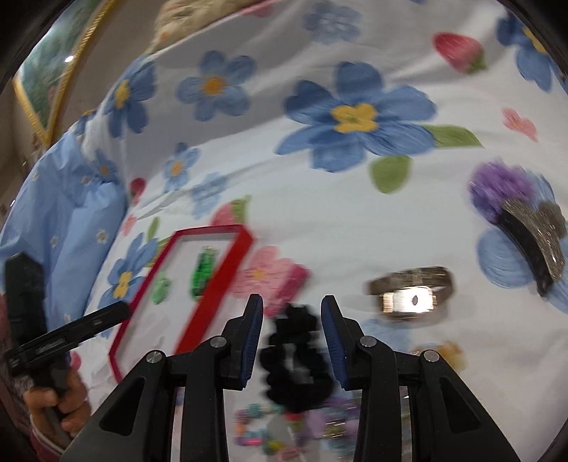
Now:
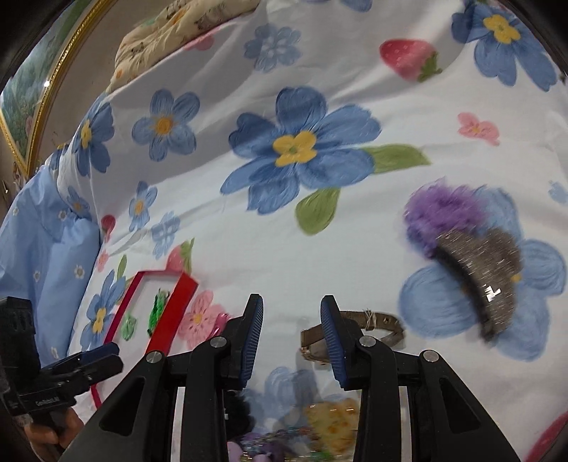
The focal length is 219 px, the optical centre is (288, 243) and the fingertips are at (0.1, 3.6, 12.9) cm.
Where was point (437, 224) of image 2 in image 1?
[501, 194]
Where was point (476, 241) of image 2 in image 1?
[532, 211]
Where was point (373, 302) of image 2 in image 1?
[454, 255]
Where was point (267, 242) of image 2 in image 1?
[340, 198]
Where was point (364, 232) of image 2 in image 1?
[437, 195]
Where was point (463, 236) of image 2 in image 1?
[521, 205]
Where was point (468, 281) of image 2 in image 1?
[524, 246]
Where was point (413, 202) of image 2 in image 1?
[476, 174]
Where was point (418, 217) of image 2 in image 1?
[484, 186]
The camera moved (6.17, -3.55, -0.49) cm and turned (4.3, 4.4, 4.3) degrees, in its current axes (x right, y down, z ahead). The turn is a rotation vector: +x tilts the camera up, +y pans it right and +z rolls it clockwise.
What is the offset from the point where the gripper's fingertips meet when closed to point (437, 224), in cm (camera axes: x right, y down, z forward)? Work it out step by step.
Match in image 1: (501, 194)
Lens distortion: too large to triangulate
Depth ≈ 15.0 cm
Right of the camera ≈ 12.3 cm
Down from the camera ≈ -1.6 cm
From the fingertips = (right, down, depth) - fingertips = (12.3, -1.6, 15.0) - (0.1, 3.6, 12.9) = (12.2, -5.2, 2.1) cm
Between the fingers? no
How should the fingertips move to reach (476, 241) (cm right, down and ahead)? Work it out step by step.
Match in image 1: (532, 211)
Lens distortion: too large to triangulate
Depth ≈ 11.9 cm
Right of the camera ≈ 14.1 cm
Down from the camera ≈ -0.2 cm
From the fingertips = (right, down, depth) - fingertips = (14.1, -0.2, 11.9) - (0.1, 3.6, 12.9) = (14.0, -3.8, -1.0) cm
Between the fingers? no
